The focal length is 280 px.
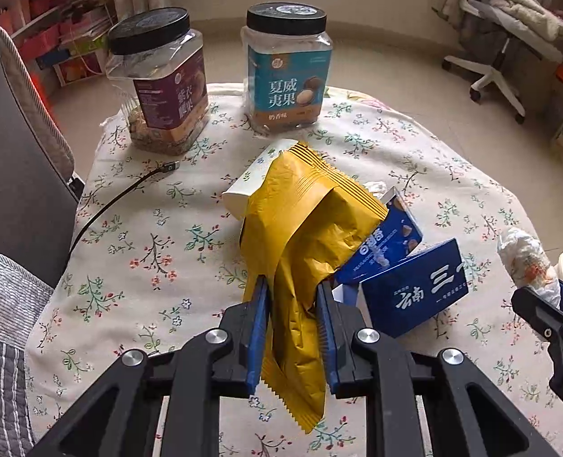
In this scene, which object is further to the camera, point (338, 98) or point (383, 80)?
point (383, 80)

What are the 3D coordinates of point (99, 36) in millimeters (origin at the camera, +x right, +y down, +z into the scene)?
(-827, -836, 800)

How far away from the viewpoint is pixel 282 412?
0.19 meters

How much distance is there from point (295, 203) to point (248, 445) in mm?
197

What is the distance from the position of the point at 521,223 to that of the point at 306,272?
394mm

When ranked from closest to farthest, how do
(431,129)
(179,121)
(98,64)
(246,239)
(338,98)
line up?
(246,239) < (179,121) < (338,98) < (431,129) < (98,64)

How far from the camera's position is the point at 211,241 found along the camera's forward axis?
26.8 centimetres

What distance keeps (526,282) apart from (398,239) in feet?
0.42

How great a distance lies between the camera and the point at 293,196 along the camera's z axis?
11.7 cm

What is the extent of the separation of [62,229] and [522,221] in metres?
0.67

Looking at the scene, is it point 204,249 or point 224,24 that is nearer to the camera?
point 204,249

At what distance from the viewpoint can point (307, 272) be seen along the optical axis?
0.353 ft

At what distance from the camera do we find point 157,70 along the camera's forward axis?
8.85 inches

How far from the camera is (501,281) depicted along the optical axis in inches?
9.89

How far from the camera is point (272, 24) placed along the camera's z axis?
0.23m

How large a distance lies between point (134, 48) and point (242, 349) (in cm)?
27.7

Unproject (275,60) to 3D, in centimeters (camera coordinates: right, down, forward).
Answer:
(-0.8, -18.1, 26.0)

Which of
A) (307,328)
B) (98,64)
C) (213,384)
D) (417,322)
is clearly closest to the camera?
(213,384)

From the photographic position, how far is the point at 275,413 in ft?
0.62

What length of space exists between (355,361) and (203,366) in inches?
1.65

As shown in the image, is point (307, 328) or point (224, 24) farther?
point (224, 24)

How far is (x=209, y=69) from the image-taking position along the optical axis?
3.235 feet

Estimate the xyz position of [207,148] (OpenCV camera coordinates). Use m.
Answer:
(-0.094, -0.099, 0.330)
